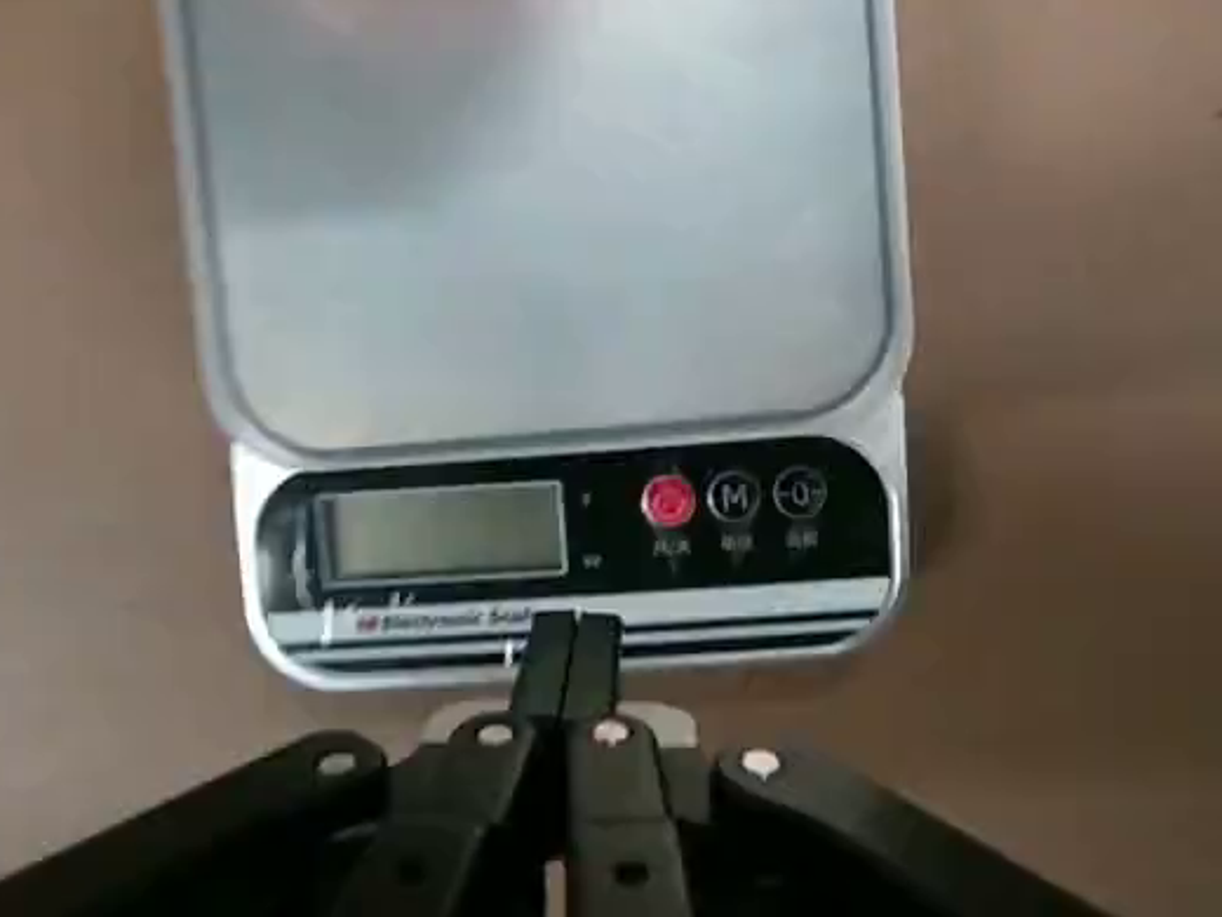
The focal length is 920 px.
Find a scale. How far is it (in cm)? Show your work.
Pixel: (544, 163)
Endpoints: (192, 261), (904, 207)
Size in pixels = sqrt((904 - 192)^2 + (261 - 207)^2) = 714 px
Actual size: about 14.1 cm
Distance = focal length * actual size / size in pixels = 920 * 14.1 / 714 = 18.2 cm
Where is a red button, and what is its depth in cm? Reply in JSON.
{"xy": [668, 504], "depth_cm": 20.0}
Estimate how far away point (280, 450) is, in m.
0.183
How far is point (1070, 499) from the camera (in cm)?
22.1
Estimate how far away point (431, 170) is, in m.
0.178
